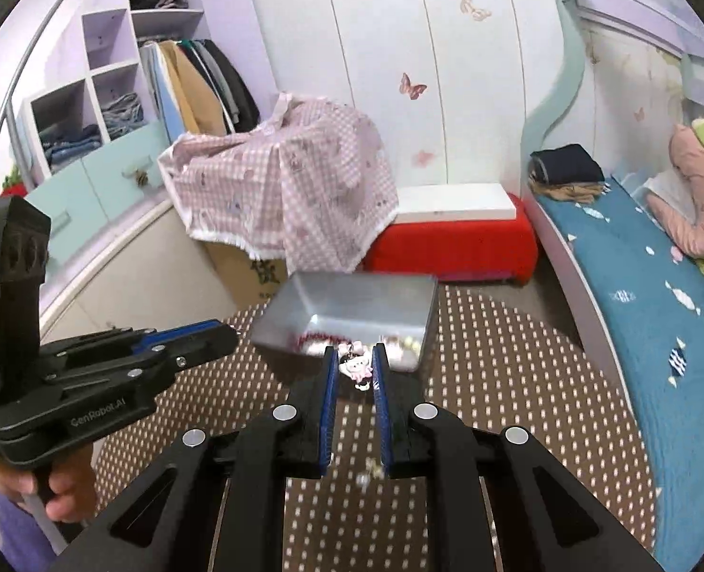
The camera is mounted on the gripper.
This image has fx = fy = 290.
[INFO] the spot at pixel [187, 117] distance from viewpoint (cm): 81
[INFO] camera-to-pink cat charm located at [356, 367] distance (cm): 12
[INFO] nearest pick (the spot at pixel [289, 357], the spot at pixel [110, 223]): spot at pixel [289, 357]
